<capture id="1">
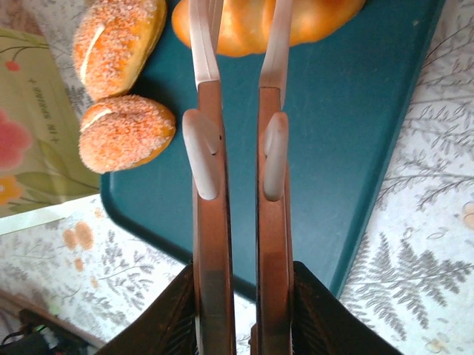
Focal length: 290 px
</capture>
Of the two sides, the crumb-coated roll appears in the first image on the left.
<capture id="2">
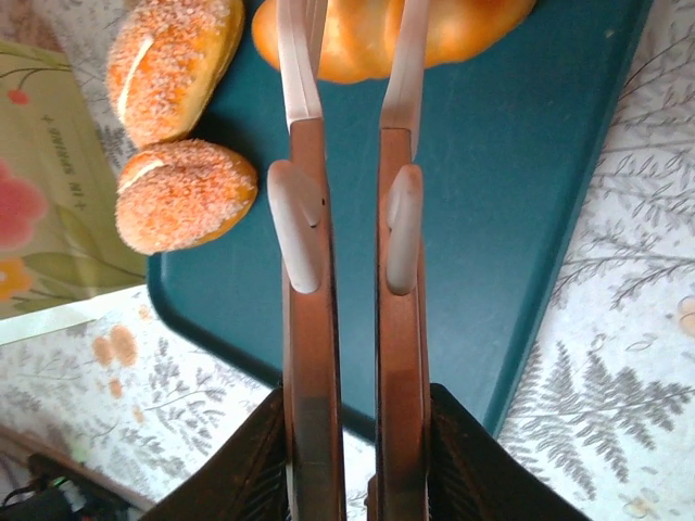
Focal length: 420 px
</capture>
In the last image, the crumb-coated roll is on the left.
